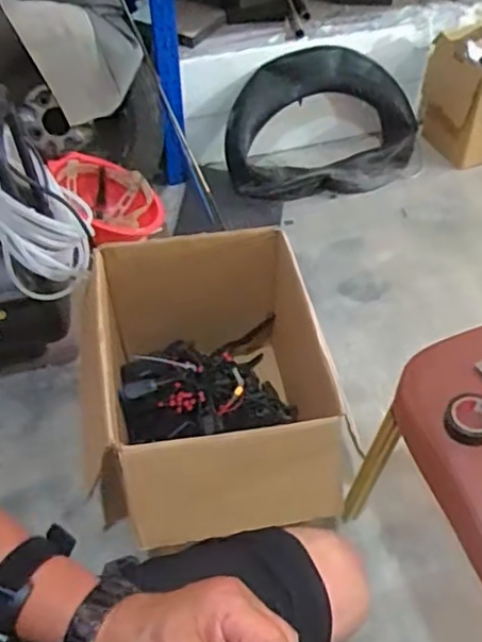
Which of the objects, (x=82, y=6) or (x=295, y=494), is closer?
(x=295, y=494)

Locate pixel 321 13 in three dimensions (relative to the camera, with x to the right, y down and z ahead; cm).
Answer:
(19.5, -73.1, 163.8)

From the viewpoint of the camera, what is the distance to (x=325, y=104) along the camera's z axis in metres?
1.66

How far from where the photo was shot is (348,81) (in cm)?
162.2

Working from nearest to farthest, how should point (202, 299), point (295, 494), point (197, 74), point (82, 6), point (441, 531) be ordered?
point (295, 494), point (441, 531), point (202, 299), point (82, 6), point (197, 74)

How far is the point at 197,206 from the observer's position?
1.60m

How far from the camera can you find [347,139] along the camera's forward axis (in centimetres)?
180.5

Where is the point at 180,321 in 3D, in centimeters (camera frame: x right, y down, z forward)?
(-10.7, 0.3, 118.9)

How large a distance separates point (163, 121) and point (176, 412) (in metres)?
0.73

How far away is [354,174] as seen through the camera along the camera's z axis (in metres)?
1.65

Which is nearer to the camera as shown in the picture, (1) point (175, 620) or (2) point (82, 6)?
(1) point (175, 620)

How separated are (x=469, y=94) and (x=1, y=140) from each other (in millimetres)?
1085

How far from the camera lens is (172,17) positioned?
4.917ft

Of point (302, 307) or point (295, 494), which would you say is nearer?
point (295, 494)

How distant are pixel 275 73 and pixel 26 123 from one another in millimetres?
573

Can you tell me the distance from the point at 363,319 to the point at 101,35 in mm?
783

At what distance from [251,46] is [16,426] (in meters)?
0.99

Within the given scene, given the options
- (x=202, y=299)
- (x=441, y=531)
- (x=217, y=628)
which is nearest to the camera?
(x=217, y=628)

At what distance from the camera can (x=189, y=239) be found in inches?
43.41

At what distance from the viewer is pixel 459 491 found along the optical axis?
24.82 inches

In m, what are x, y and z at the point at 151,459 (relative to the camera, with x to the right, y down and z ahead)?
(-0.114, 0.178, 0.838)

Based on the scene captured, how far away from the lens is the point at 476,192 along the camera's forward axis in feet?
5.37

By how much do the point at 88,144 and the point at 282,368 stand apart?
71.3 centimetres
